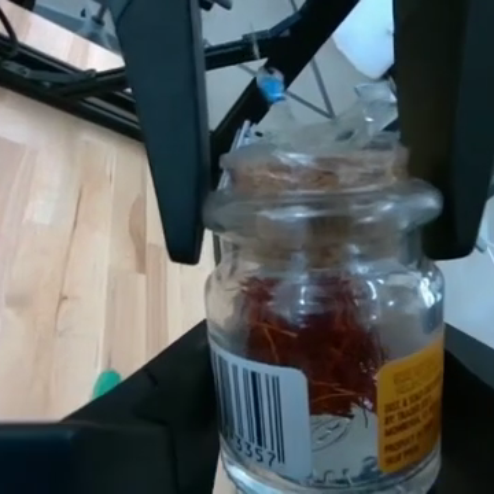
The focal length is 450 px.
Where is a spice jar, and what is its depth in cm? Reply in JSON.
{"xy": [327, 287], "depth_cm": 6.6}
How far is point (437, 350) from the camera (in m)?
0.07
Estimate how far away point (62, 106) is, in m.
0.56
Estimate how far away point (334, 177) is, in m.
0.07
